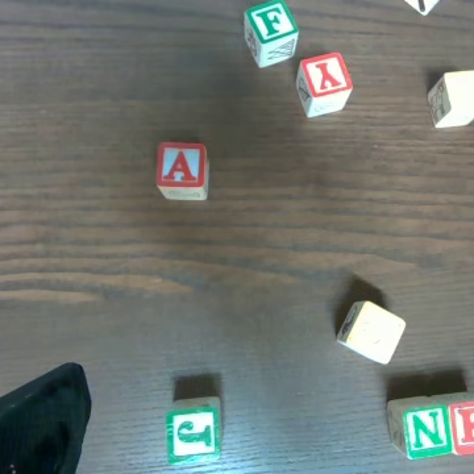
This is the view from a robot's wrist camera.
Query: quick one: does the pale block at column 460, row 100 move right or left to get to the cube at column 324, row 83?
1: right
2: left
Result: 2: left
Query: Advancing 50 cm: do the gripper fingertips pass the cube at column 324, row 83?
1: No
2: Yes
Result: 2: Yes
